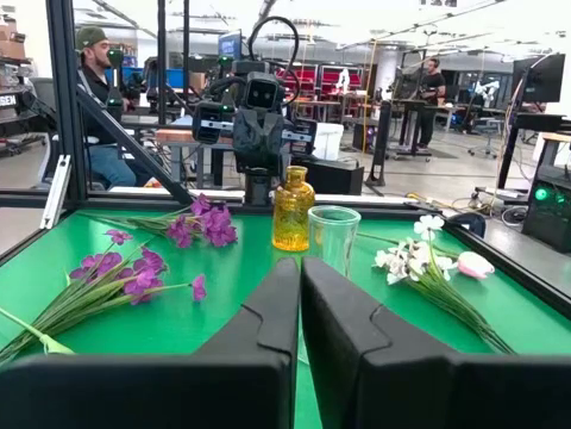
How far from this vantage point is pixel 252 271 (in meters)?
0.534

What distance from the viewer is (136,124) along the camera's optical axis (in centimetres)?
204.3

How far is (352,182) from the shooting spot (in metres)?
2.735

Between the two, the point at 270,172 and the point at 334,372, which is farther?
the point at 270,172

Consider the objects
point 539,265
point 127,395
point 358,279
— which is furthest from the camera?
point 539,265

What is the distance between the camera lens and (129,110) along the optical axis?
2.149 meters

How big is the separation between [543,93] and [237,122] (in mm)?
3866

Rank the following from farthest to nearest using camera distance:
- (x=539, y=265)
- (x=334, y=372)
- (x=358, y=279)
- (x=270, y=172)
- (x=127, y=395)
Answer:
(x=539, y=265) > (x=270, y=172) > (x=358, y=279) > (x=334, y=372) > (x=127, y=395)

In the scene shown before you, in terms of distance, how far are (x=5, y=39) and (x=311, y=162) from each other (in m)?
4.329

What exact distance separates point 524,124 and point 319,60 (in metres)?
2.544

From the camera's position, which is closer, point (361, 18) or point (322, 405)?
point (322, 405)

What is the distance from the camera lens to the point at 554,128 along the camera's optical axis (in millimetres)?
3418

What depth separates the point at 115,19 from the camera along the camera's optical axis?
14.290 feet

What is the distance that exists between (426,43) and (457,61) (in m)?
0.512

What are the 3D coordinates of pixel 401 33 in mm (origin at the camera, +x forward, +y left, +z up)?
(4941, -1454, 2277)

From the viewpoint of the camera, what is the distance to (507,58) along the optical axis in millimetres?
5024

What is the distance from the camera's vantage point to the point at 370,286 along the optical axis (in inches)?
20.33

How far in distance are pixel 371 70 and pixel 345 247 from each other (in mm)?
5122

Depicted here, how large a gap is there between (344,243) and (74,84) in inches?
23.63

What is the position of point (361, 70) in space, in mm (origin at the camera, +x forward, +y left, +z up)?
(5072, -972, 1868)

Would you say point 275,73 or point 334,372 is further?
point 275,73

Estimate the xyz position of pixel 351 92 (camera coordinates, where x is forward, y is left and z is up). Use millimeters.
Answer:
(5046, -844, 1582)

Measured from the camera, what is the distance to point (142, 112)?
7.076ft
